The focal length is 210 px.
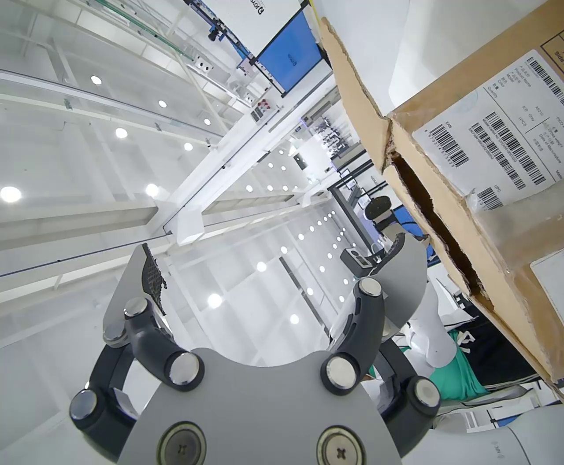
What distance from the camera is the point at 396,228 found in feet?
1.43

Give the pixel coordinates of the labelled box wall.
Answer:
(485, 176)
